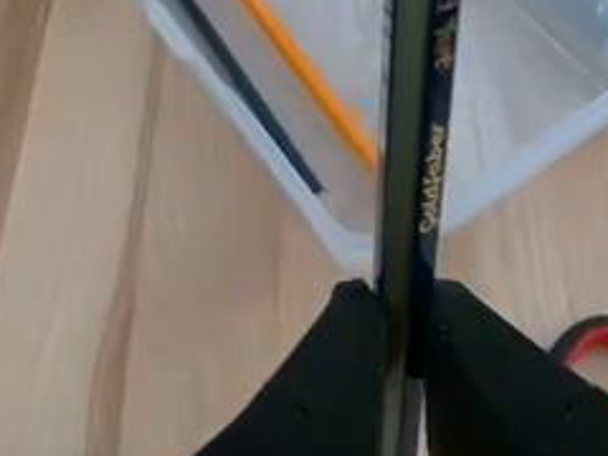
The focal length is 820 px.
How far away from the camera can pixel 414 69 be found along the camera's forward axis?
0.271 feet

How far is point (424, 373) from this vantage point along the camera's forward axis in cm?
9.7

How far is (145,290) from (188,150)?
2.12 inches

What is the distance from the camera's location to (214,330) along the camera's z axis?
10.23 inches

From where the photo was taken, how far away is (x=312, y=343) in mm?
87

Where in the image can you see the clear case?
(566, 95)

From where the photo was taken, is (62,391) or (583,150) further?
(583,150)

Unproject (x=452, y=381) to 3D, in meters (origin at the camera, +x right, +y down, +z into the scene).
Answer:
(0.015, 0.015, 0.083)

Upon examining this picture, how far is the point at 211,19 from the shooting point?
312mm

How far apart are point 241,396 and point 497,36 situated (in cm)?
16.4

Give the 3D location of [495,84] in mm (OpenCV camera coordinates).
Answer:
(70, -53, 297)

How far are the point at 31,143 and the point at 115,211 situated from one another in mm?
43

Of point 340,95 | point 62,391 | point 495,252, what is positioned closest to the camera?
point 62,391

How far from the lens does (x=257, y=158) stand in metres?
0.287

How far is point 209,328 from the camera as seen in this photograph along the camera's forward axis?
0.260 metres

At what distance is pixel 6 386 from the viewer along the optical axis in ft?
0.826

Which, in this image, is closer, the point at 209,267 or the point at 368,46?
the point at 209,267

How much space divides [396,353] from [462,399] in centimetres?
2.1
